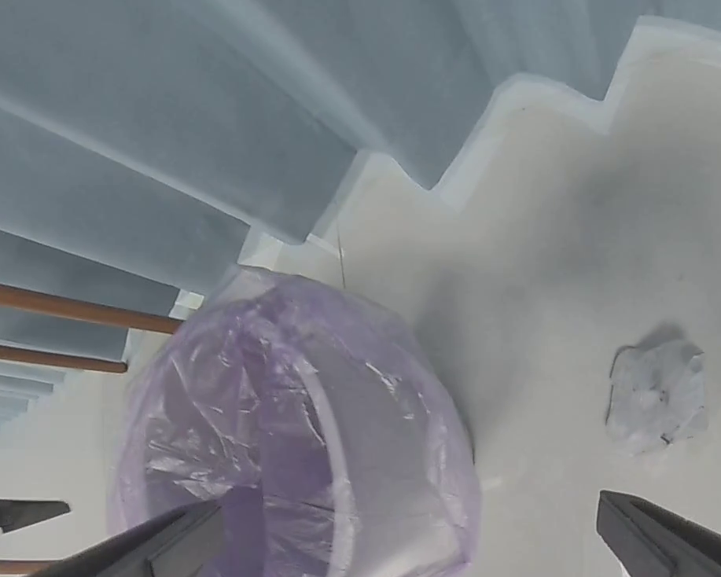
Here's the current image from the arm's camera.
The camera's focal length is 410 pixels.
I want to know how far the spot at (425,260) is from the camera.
0.47 m
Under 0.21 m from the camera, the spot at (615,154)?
No
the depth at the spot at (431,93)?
0.37 m
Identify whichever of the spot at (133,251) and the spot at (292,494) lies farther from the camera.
The spot at (133,251)
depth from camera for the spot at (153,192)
0.50 m
